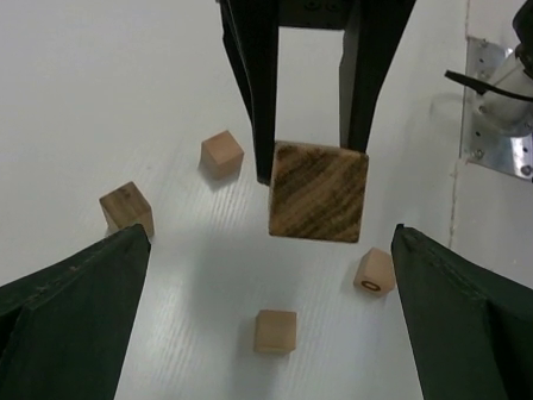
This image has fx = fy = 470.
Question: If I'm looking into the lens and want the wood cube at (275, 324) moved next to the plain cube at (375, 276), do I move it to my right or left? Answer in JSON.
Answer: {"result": "left"}

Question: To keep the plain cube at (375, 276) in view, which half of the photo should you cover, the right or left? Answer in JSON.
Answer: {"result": "left"}

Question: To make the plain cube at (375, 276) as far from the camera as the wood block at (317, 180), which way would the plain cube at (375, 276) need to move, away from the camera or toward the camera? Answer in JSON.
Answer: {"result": "toward the camera"}

